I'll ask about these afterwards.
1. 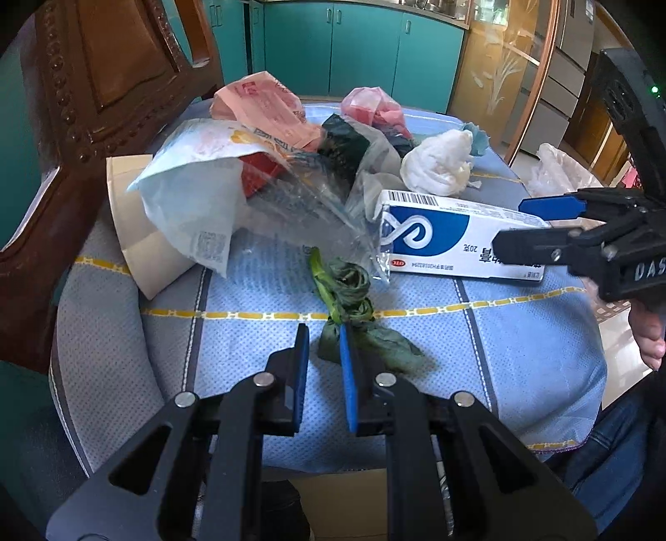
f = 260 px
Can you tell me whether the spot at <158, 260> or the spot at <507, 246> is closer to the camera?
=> I'd say the spot at <507, 246>.
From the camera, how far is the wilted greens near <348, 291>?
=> Its depth is about 12.6 centimetres.
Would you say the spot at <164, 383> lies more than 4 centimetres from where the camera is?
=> Yes.
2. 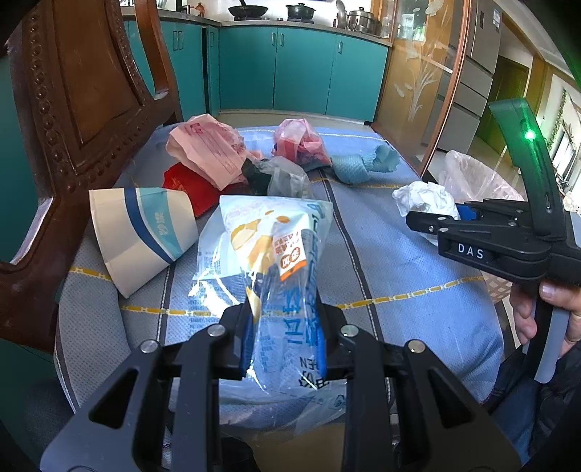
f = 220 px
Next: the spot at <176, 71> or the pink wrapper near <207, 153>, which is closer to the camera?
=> Should be the pink wrapper near <207, 153>.
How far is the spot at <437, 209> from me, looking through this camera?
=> 16.0 centimetres, roughly.
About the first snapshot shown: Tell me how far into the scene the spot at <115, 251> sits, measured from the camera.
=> Depth: 11.3 centimetres.
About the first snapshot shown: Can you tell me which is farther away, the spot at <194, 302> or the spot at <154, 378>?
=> The spot at <194, 302> is the more distant one.
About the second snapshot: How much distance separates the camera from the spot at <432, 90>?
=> It's roughly 82.5 centimetres from the lens.
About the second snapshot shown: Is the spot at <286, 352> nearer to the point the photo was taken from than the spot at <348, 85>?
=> Yes.
